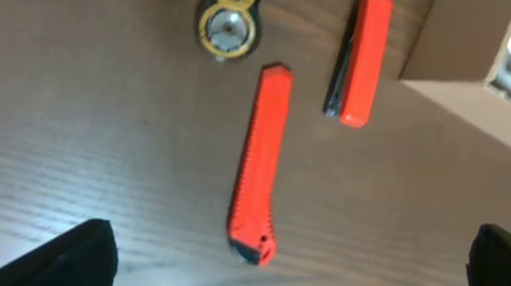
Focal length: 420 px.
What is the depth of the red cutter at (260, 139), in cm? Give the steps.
Physical size ≈ 14.4 cm
Endpoints: (249, 263), (268, 67)
Apparent size = √((268 - 249)² + (263 - 67)²) = 197 px
Depth = focal length · physical size / apparent size = 420 · 14.4 / 197 = 30.7 cm
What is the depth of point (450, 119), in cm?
37.5
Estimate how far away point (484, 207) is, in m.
0.39
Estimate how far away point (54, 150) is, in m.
0.27
